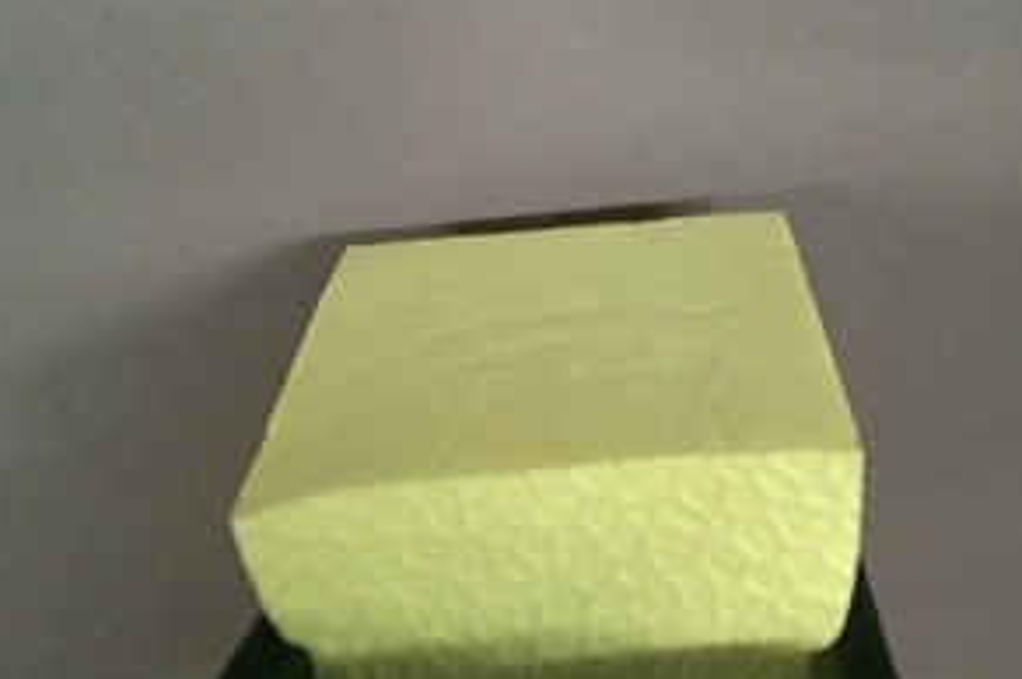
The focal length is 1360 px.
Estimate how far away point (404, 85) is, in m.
0.195
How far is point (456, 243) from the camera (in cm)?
18.4
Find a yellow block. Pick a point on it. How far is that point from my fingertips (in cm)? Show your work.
Where the fingertips would meet: pixel (580, 660), depth ≈ 16.4 cm
Yellow block: pixel (551, 509), depth ≈ 12.9 cm
Ahead = object depth − fingertip depth = 12.9 − 16.4 = -3.5 cm
Right of the fingertips ≈ -0.1 cm
Down from the fingertips ≈ -2.8 cm
Straight-line distance = √(ahead² + right² + down²) = √((-3.5)² + (-0.1)² + (-2.8)²) = 4.5 cm
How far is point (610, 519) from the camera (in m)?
0.130
